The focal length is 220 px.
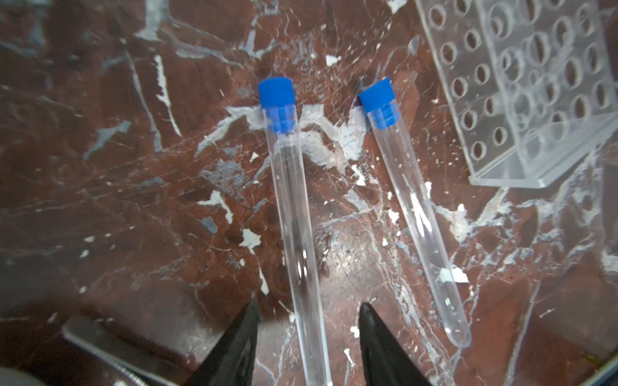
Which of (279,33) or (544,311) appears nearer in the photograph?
(279,33)

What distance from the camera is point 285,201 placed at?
0.111 meters

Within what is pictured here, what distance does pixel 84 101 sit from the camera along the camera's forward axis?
0.087m

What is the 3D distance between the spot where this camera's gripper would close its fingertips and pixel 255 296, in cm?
3.1

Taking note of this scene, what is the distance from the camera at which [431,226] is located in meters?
0.136

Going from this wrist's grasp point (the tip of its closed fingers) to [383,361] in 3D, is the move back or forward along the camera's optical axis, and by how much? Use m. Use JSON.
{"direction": "back", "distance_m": 0.030}

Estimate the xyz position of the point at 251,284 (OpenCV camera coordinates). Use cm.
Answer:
(-2.9, 4.4, 11.0)

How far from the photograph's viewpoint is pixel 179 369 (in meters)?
0.104

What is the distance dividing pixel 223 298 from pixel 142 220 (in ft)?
0.166

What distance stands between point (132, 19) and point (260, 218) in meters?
0.094

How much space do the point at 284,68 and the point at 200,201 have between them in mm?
72

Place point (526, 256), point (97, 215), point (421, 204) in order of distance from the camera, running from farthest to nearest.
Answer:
1. point (526, 256)
2. point (421, 204)
3. point (97, 215)

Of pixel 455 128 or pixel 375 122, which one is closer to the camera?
pixel 375 122

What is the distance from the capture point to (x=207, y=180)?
0.101m

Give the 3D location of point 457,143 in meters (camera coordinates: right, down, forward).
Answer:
(0.094, -0.029, 0.136)

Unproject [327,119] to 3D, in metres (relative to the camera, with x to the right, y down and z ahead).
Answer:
(0.010, -0.035, 0.113)

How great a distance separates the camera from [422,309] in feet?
0.457

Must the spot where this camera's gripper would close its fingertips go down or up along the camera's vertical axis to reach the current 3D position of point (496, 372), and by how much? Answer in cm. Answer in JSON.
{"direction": "down", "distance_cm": 7.6}

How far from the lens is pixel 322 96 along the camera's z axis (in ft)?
0.366

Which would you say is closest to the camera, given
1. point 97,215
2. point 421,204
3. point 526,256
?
point 97,215

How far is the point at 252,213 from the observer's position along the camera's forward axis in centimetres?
10.7

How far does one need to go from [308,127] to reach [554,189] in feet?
0.639

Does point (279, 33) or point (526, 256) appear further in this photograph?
point (526, 256)

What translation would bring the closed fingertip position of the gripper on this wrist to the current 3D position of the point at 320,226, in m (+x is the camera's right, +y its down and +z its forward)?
(0.008, -0.033, 0.023)

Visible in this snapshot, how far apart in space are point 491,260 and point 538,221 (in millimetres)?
50

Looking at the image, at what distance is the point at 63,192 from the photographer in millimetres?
87

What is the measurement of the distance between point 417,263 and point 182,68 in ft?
0.524
